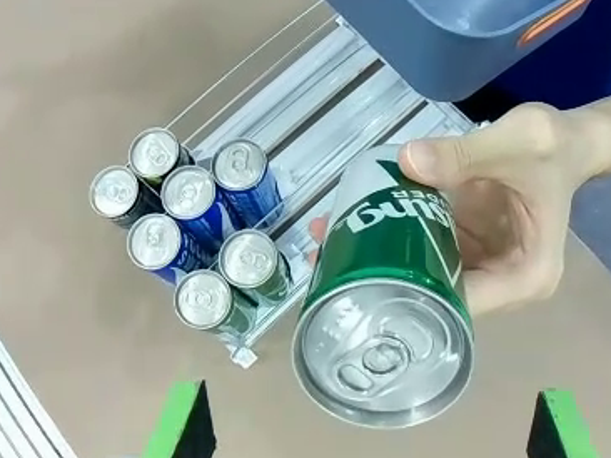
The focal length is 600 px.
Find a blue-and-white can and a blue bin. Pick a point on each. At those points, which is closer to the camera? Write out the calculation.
Blue-and-white can: at (192, 201), depth ~ 52.9 cm
Blue bin: at (453, 7), depth ~ 43.8 cm
Depths: 43.8 < 52.9
Closer to the camera: blue bin
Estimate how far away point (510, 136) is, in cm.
25.9
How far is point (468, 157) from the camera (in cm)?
25.5
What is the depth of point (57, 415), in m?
0.62
